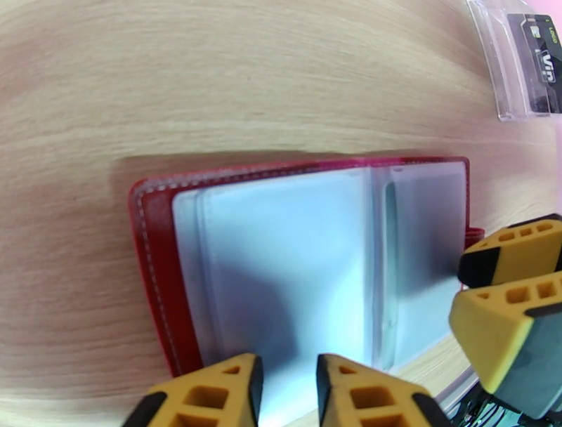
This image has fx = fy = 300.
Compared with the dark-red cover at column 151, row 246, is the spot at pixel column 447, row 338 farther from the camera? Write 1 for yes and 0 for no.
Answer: 1
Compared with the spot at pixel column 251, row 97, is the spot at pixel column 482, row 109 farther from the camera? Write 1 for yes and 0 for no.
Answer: 1
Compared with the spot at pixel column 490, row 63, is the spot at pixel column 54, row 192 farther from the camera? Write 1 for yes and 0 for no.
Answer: 0
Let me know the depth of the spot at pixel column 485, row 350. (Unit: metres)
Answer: Roughly 0.08 m
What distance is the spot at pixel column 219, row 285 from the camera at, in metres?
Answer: Roughly 0.08 m
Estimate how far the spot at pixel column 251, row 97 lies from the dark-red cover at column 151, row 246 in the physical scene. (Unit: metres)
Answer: Roughly 0.05 m
